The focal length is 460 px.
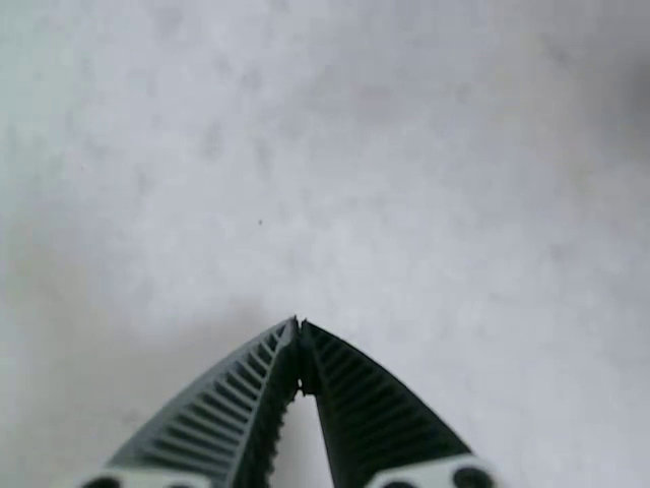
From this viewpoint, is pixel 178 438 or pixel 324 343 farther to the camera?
pixel 324 343

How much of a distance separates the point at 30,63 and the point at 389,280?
0.150m

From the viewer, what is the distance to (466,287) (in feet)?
0.446

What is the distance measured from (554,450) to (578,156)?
0.085 m

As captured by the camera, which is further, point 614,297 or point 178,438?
point 614,297

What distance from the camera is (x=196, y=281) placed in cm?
14.6

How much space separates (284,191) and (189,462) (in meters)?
0.087

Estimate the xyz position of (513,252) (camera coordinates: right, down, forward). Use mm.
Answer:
(55, 3, 136)

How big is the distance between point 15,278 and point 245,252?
8.0 centimetres

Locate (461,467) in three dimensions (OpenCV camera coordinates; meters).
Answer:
(0.023, 0.037, 0.077)

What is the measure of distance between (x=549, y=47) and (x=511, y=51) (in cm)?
1.2

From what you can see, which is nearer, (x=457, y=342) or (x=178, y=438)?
(x=178, y=438)

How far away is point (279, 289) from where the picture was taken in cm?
14.2

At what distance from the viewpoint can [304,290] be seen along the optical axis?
0.141 m

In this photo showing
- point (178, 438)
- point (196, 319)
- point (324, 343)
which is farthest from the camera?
point (196, 319)

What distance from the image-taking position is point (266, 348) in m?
0.111

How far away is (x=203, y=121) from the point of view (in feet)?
0.508

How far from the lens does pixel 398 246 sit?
0.140 meters

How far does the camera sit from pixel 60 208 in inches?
6.13

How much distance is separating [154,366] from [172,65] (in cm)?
10.1

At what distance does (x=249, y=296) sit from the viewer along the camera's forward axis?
0.143m

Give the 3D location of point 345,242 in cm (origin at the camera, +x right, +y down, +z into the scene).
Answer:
(0.6, 0.0, 14.2)

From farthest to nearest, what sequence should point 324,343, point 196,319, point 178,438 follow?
1. point 196,319
2. point 324,343
3. point 178,438
